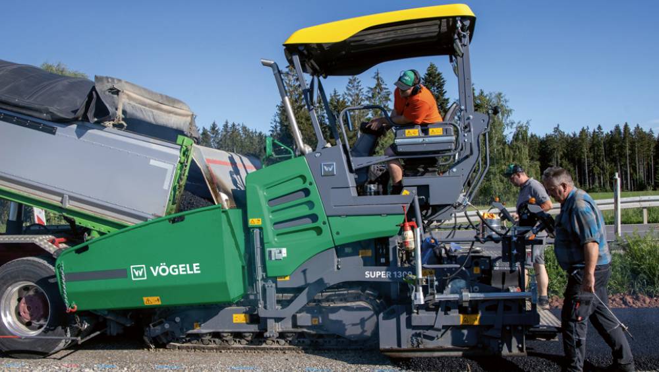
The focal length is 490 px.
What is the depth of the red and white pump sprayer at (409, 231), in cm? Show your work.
Edges: (406, 206), (402, 248)
True span ≈ 37.1 cm
Apparent span = sqrt((406 - 402)^2 + (248 - 206)^2) = 42 px
Distance = focal length * true span / apparent span = 490 * 37.1 / 42 = 432.8 cm
